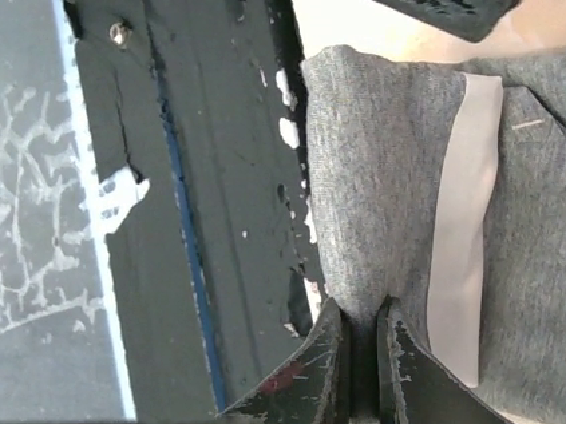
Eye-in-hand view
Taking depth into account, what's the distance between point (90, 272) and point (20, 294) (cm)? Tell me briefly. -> distance from point (90, 272) to point (20, 294) is roughly 6.6 centimeters
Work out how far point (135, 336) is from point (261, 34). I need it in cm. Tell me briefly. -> The distance of point (135, 336) from point (261, 34) is about 13.8 centimeters.
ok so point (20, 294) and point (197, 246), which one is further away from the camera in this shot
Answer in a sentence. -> Given point (20, 294) and point (197, 246), the farther one from the lens is point (20, 294).
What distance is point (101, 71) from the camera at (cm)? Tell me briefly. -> By my estimate, point (101, 71) is 27.6 centimeters from the camera.
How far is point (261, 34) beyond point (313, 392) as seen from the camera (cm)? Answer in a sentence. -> Measured from the camera, point (261, 34) sits behind point (313, 392) by 13.0 centimeters.
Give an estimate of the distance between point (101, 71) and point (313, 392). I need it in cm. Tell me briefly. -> The distance from point (101, 71) to point (313, 392) is 22.5 centimeters.
